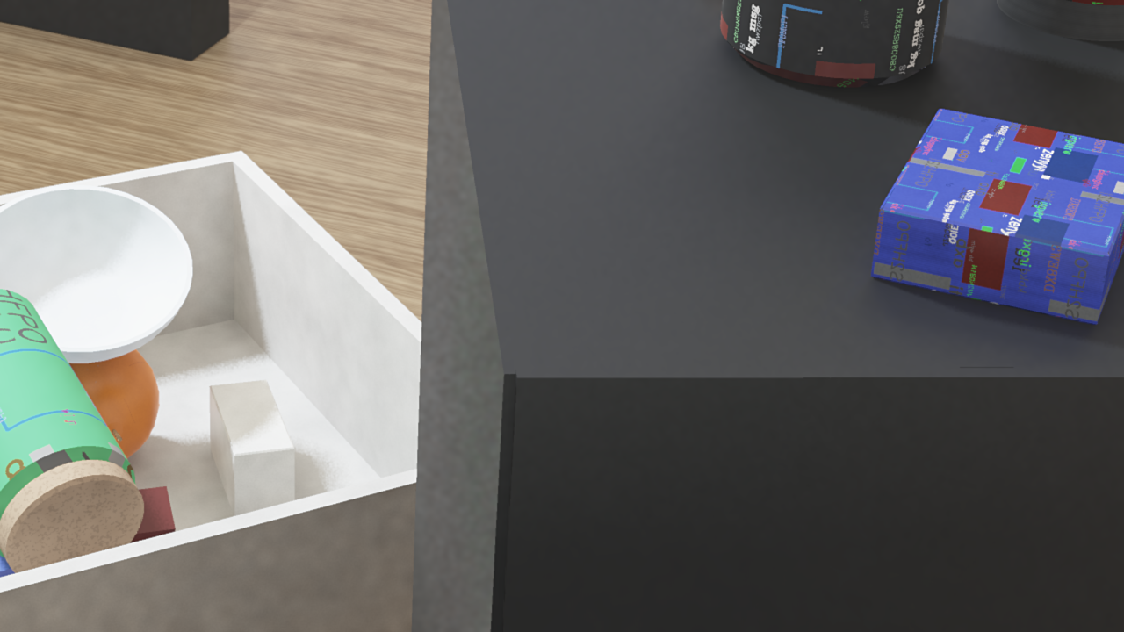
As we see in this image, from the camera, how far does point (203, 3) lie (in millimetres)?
4268

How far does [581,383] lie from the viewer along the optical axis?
2.240ft

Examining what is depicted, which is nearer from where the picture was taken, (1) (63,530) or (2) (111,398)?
(1) (63,530)

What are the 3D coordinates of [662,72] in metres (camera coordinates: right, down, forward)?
(0.037, -0.090, 0.882)

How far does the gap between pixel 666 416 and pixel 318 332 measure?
80.9 cm

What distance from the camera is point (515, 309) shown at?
71.6 cm

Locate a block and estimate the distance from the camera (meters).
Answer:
(250, 446), 1.379 meters

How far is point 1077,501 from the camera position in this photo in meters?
0.720

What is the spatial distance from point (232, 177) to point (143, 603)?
0.446 m

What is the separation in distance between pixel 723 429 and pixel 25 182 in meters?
3.262

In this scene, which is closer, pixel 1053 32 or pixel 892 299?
pixel 892 299

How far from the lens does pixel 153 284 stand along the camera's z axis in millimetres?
1422

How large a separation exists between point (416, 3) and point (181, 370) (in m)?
3.118

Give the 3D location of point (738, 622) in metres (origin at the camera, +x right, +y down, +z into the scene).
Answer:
(0.054, 0.094, 0.730)

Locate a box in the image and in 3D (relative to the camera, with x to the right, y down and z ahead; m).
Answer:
(1006, 217), at (0.136, -0.030, 0.734)

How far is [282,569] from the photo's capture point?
1205 millimetres

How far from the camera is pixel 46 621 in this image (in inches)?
45.03

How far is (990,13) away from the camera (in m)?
0.953

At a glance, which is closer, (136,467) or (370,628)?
(370,628)
